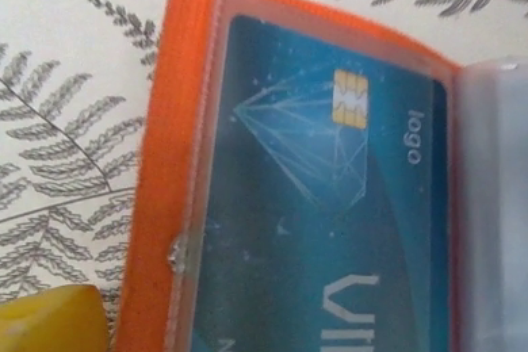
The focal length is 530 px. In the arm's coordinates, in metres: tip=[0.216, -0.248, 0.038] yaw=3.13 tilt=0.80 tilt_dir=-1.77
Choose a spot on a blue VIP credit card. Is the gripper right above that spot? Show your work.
Blue VIP credit card: at (320, 318)
Going straight down, the gripper lands at: (336, 306)
Error right in the picture ≈ -0.004 m
Error up in the picture ≈ -0.002 m
Picture right, in the arm's axes = (cos(yaw), sin(yaw)) = (cos(3.13), sin(3.13)) = (-1.000, 0.012)
Picture up, in the arm's axes = (-sin(yaw), cos(yaw)) = (-0.012, -1.000)
Move = error right × picture right + error up × picture up = -0.004 × (-1.000, 0.012) + (-0.002) × (-0.012, -1.000) = (0.004, 0.002) m
New position = tip + move = (0.216, -0.248) + (0.004, 0.002) = (0.220, -0.246) m
Length of the move = √(0.004² + 0.002²) = 0.004 m
Lined up (within 0.02 m)? 0.004 < 0.02, so yes
